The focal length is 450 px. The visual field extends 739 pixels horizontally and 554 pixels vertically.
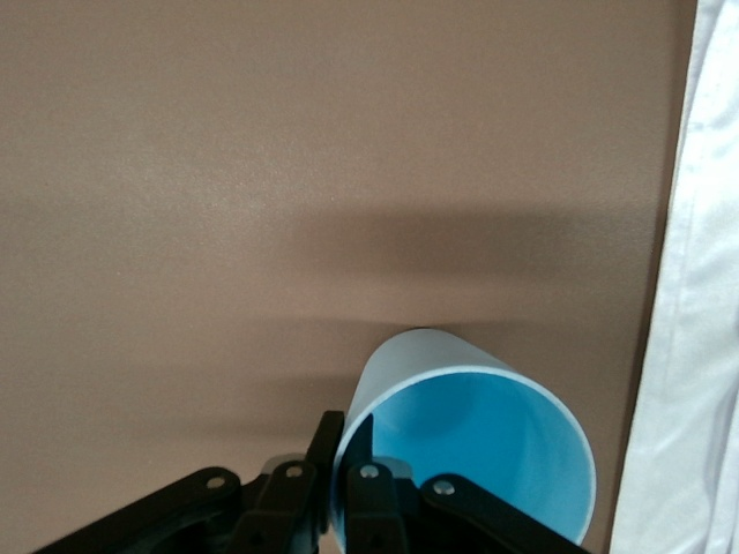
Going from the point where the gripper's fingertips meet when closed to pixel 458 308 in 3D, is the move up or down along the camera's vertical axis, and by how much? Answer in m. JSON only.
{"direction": "up", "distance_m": 0.050}

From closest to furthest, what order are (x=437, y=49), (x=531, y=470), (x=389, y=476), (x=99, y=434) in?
(x=389, y=476)
(x=531, y=470)
(x=437, y=49)
(x=99, y=434)

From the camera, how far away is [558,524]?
0.144m

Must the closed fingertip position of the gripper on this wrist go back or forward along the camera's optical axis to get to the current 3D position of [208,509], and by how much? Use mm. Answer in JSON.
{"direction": "back", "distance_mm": 62}

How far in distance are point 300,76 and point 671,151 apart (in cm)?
16.3

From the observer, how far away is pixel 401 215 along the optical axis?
7.74 inches

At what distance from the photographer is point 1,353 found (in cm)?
20.5

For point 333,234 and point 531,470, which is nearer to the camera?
point 531,470

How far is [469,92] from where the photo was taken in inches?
7.48

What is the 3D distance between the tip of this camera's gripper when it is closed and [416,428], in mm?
57

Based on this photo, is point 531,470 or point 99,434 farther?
point 99,434

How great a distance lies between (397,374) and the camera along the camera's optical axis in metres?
0.138

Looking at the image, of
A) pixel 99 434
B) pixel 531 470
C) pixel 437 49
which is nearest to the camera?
pixel 531 470

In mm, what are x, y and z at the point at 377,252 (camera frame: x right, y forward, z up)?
(2, 199, 13)

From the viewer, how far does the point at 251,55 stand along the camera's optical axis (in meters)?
0.188

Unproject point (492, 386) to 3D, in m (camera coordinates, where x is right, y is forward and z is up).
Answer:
(0.053, 0.200, -0.047)

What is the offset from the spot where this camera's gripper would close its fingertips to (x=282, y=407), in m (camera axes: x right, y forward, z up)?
(-0.032, 0.044, 0.004)

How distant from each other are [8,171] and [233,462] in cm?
16.4

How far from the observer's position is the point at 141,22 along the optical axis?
186 millimetres

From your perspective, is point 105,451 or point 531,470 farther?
point 105,451

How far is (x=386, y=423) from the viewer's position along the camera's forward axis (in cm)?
21.1

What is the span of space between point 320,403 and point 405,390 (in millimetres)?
40

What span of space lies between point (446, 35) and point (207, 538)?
19.7 cm

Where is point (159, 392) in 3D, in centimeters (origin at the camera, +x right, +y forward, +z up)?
(-9.9, 20.7, -5.2)

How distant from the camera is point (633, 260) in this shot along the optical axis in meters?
0.199

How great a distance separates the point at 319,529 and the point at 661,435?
0.173m

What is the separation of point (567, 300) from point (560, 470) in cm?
7.8
